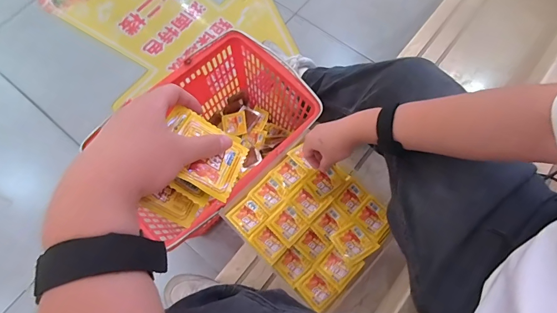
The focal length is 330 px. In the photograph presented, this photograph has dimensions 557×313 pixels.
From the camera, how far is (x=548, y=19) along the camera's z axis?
0.891 m

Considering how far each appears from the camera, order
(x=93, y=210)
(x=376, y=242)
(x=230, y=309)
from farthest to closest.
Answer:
(x=376, y=242) → (x=230, y=309) → (x=93, y=210)

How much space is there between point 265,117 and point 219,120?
0.138 m

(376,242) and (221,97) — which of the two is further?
(221,97)

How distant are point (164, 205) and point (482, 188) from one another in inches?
15.62

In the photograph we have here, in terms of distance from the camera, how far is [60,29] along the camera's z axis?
1175 mm

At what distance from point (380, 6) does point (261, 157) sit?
29.71 inches

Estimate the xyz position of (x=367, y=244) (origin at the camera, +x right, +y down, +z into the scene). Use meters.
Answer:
(0.167, 0.165, 0.611)

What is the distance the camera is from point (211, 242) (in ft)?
2.927

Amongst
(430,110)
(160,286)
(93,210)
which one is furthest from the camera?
(160,286)

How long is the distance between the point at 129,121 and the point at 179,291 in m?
0.494

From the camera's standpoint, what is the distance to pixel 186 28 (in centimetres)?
114.5

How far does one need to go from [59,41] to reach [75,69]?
0.150m

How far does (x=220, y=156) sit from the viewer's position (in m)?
0.316

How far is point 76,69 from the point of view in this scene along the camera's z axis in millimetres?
1113

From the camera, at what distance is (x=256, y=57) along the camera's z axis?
811 millimetres

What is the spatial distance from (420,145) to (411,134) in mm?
18

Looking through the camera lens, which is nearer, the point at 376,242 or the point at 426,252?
the point at 426,252

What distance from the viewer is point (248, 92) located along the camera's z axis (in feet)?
3.175

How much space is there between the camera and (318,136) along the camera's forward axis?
544 millimetres

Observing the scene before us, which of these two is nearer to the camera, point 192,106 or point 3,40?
point 192,106

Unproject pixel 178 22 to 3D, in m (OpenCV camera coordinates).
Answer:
(-0.353, -0.475, 1.156)

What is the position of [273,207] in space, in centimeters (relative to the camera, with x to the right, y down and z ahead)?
(-1.0, 10.1, 64.8)
